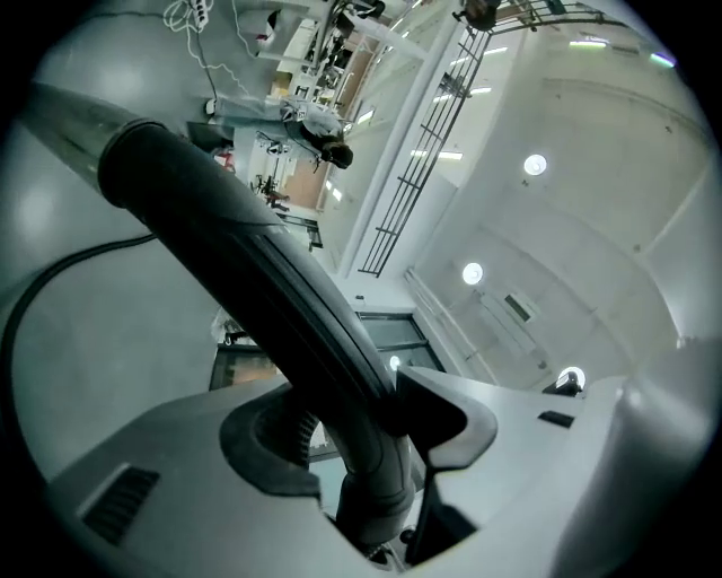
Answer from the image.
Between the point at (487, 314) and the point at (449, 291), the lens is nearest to the point at (487, 314).
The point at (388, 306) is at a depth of 4.2 m.
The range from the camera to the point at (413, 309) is 4.7 m.
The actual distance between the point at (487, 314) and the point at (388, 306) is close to 2.4 m.
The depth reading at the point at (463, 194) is 3.9 m.
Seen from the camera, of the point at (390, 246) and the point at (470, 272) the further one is the point at (390, 246).
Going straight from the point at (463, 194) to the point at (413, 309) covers 3.5 m.
